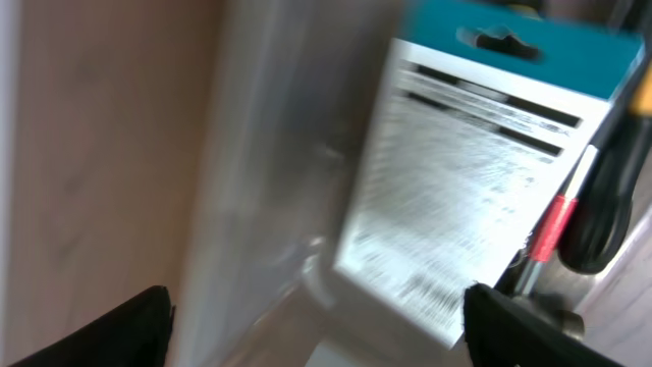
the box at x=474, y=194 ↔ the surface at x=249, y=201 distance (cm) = 16.0
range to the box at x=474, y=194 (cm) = 13.4
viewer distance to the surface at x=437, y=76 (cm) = 12.6
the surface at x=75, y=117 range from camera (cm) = 28.8
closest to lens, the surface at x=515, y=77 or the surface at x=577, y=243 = surface at x=515, y=77
